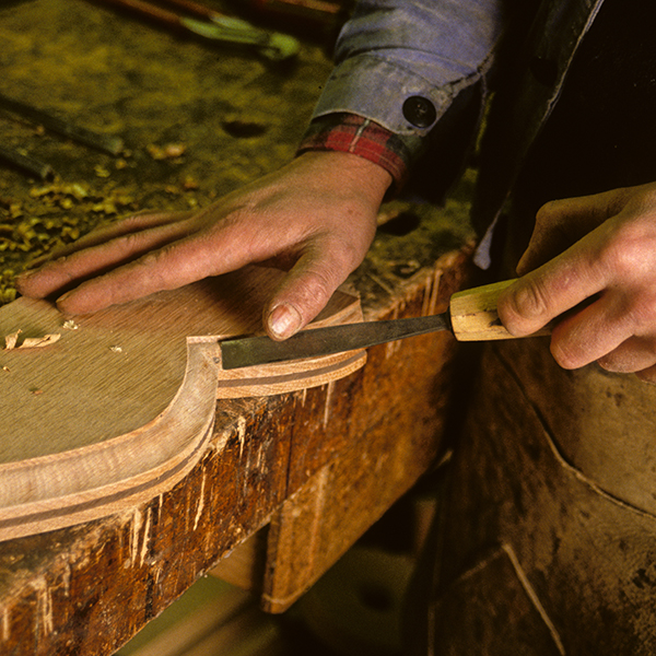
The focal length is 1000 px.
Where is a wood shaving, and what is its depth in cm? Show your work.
Pixel: (41, 341)
Endpoints: (19, 347), (60, 336)
Apparent size = sqrt((60 - 19)^2 + (347 - 336)^2) = 42 px
True size ≈ 2.4 cm
Depth = focal length * true size / apparent size = 1000 * 2.4 / 42 = 57.1 cm
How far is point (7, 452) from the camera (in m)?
0.49
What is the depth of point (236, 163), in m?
0.81
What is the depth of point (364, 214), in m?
0.63
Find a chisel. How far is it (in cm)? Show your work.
Pixel: (362, 336)
Endpoints: (221, 359), (546, 329)
Apparent size = sqrt((546 - 221)^2 + (359 - 329)^2) = 326 px
True size ≈ 18.8 cm
Depth = focal length * true size / apparent size = 1000 * 18.8 / 326 = 57.7 cm
